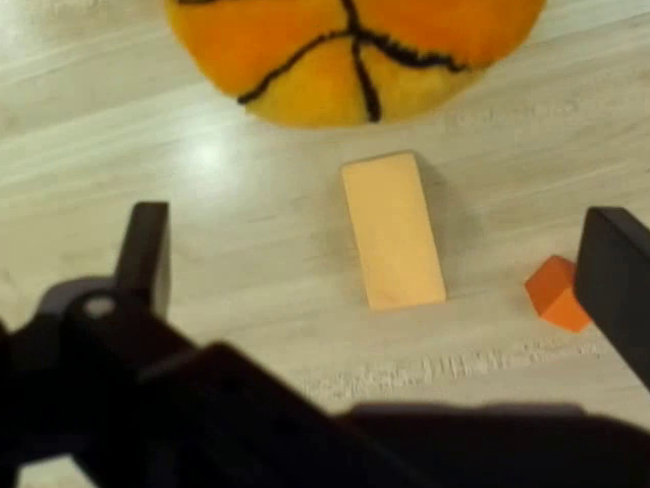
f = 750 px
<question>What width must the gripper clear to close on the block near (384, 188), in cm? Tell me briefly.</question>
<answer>A gripper closing on the block near (384, 188) needs an opening of about 3.8 cm.</answer>
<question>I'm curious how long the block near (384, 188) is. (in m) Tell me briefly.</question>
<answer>In the real world, the longest dimension of the block near (384, 188) is about 0.075 m.</answer>
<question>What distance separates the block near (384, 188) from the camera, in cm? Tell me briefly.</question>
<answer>From the viewpoint of this photo, the block near (384, 188) is 37.5 cm away.</answer>
